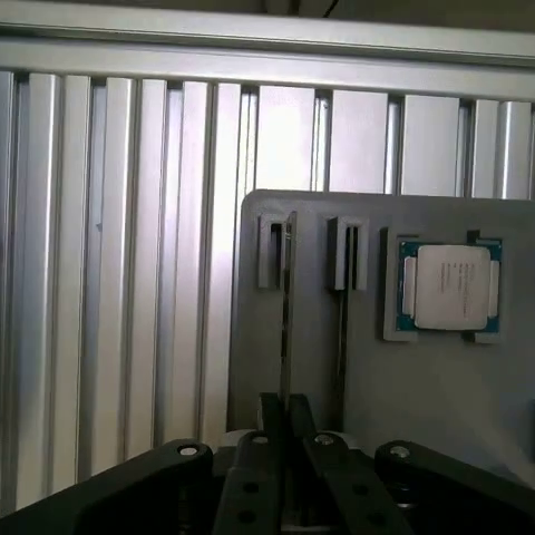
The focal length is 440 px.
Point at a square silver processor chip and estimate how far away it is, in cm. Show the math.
Location: (451, 287)
Edge pixels: (451, 245), (451, 329)
Apparent size = 329 - 245 = 84 px
Physical size ≈ 4.1 cm
Depth = focal length × physical size / apparent size = 440 × 4.1 / 84 = 21.5 cm
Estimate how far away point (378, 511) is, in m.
0.076
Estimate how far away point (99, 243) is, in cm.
23.6
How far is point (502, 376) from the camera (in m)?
0.232
